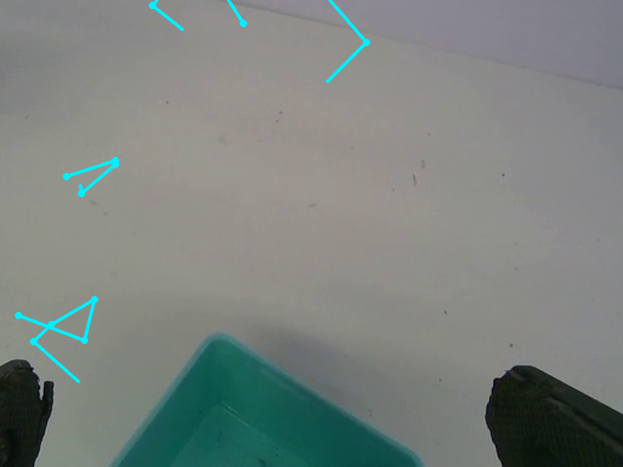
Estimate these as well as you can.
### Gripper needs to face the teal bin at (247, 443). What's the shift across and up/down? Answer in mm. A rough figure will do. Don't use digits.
eight millimetres left and one hundred forty-seven millimetres down

